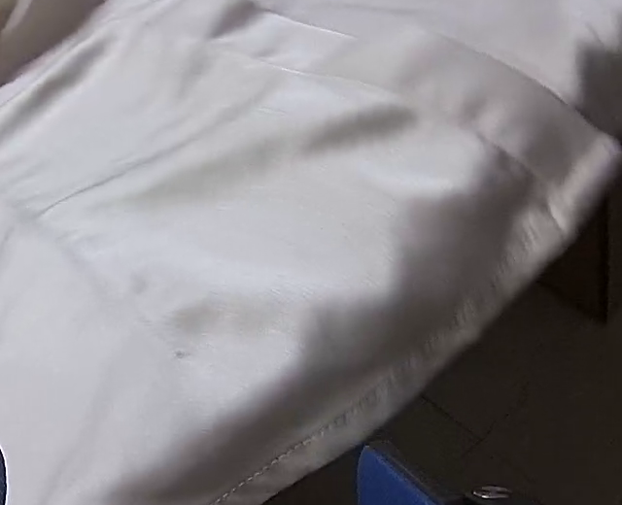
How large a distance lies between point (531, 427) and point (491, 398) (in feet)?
0.23

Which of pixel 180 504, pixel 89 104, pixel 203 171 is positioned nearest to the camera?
pixel 180 504

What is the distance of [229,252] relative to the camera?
0.23 meters

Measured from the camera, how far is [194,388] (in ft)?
0.66

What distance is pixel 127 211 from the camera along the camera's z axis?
10.35 inches

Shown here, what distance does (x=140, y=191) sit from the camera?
0.881ft

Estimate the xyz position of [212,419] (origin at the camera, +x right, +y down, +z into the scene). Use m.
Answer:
(-0.026, 0.045, 0.195)

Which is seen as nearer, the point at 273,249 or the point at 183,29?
the point at 273,249

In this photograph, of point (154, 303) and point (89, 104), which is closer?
point (154, 303)

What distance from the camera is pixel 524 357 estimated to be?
0.96 m

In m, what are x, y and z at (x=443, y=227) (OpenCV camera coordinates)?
(0.040, -0.008, 0.219)

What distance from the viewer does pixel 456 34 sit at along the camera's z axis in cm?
28.1

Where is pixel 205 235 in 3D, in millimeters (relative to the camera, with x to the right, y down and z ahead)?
(-35, -6, 242)

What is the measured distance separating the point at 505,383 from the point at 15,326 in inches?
31.77

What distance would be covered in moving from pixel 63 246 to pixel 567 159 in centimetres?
18.3

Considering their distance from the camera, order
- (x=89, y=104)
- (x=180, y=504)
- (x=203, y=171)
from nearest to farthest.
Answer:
(x=180, y=504)
(x=203, y=171)
(x=89, y=104)

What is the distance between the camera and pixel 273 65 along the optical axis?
0.986 ft

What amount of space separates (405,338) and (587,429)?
30.14 inches

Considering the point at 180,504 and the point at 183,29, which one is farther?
the point at 183,29

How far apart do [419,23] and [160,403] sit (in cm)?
18.7

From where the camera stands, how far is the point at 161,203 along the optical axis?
0.856ft

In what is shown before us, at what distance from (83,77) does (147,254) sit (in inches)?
5.67

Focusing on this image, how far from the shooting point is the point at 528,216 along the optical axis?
0.23 m
